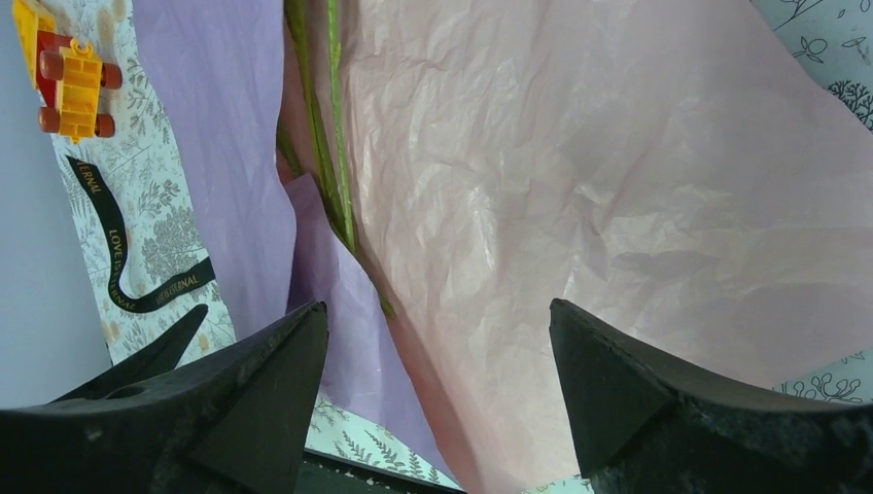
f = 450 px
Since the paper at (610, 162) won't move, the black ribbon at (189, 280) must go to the right in the image to meet it.
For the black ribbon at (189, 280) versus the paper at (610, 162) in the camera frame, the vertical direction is down.
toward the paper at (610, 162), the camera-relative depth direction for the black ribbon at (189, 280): closer
